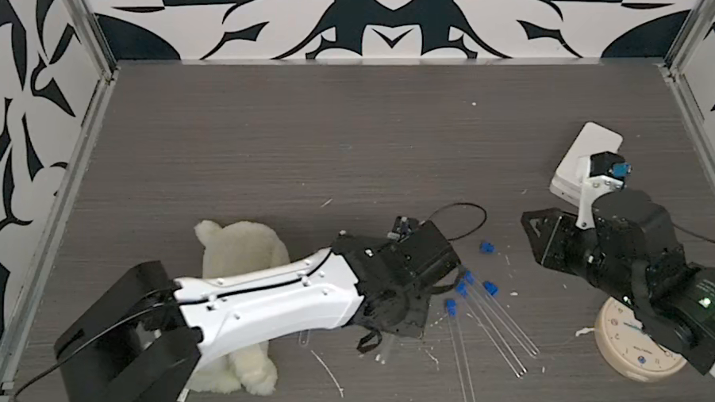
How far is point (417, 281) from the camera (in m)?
0.647
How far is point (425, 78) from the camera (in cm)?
126.7
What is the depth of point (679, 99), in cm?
122.4
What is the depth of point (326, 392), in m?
0.836
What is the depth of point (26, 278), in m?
0.987
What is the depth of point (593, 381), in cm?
85.0
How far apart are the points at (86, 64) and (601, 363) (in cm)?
108.7
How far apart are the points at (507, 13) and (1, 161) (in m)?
0.924
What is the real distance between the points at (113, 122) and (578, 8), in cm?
93.4
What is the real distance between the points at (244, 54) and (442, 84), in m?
0.420
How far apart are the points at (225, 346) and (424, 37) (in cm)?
87.1
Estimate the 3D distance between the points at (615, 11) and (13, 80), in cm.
109.2
